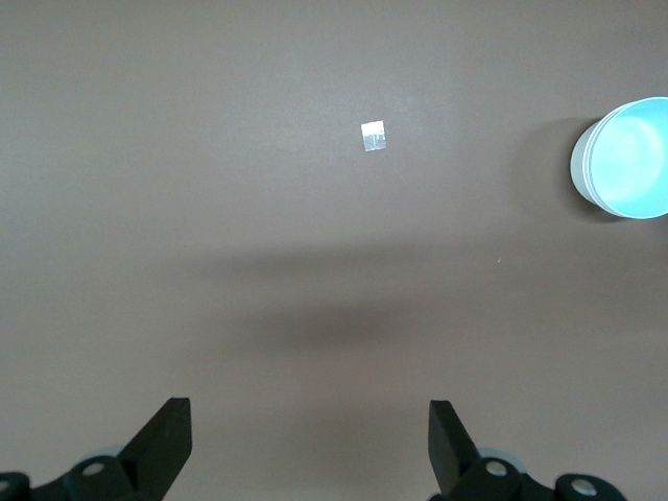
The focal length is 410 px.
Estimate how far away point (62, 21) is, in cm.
42.9
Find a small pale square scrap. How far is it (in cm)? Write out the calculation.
Pixel: (374, 137)
Endpoints: (371, 123), (376, 149)
Span in pixels = sqrt((376 - 371)^2 + (149 - 123)^2) = 26 px
True span ≈ 3.0 cm
Depth = focal length * true span / span in pixels = 410 * 3.0 / 26 = 47.3 cm
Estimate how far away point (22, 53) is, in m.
0.43
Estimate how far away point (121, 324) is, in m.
0.50
